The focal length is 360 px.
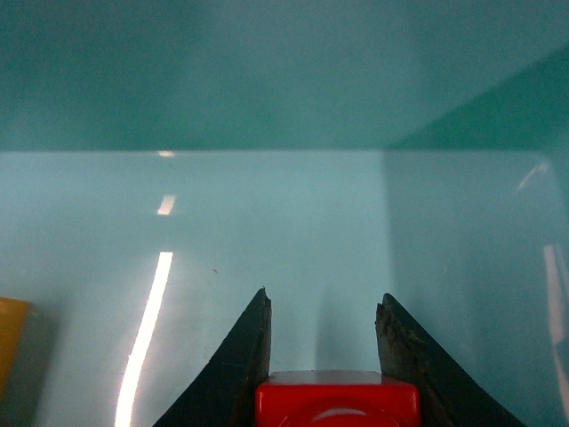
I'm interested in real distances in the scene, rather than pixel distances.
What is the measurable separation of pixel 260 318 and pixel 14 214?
0.147 metres

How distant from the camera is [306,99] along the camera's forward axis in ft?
0.430

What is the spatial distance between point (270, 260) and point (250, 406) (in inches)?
3.22

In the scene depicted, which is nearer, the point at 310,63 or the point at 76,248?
the point at 310,63

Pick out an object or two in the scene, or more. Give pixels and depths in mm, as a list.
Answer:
- red block (338, 403): 65 mm

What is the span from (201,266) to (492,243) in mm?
122

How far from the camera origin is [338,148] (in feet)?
0.517

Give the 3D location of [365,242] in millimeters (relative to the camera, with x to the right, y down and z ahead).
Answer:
(32, 9, 150)

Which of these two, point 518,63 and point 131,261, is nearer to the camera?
point 518,63

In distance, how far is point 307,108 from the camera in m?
0.135

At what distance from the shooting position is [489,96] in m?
0.128

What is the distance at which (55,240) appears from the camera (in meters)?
0.158

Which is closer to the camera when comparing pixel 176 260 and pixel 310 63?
pixel 310 63

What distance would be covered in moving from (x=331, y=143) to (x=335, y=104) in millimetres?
24

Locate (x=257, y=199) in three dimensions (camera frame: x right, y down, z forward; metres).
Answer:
(-0.015, -0.010, 0.159)

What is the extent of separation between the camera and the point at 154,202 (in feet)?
0.531

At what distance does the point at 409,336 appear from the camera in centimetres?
8.0

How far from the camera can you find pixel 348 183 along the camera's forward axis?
0.158m
